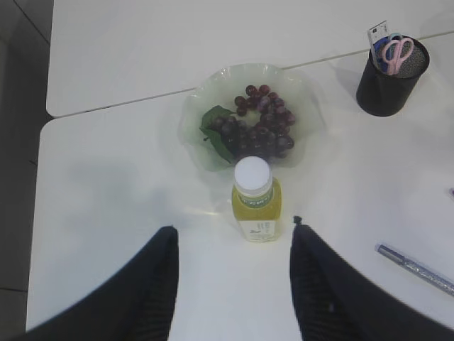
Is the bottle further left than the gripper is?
nope

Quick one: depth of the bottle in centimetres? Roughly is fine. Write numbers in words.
thirty-six centimetres

